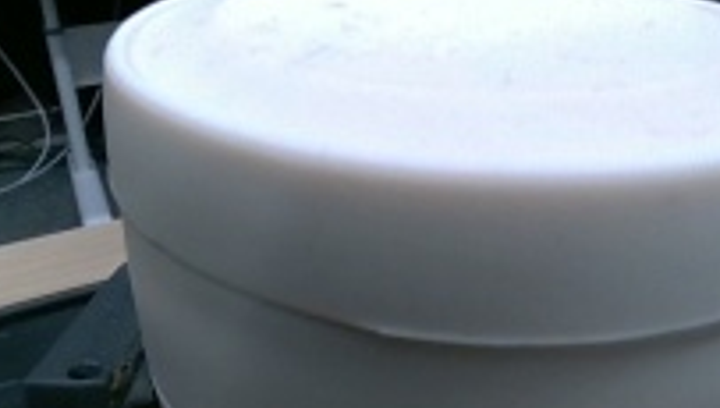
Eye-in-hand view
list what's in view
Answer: A large white lidded container, white cables, a pale pole, a light wood-coloured board and a dark part with a hole in it.
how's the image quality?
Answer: Soft and blurry, with a bright, washed-out top surface.
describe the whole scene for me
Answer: A big round white container with a lid fills most of the frame, seen close up from slightly above. To its left there's a light wood-coloured board, a pale pole and some white cables against a dark background. A dark piece with a hole in it sits at the lower left.
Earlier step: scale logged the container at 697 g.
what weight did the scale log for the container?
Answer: The scale logged 697 g.
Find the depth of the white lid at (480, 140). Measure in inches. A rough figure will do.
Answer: 2
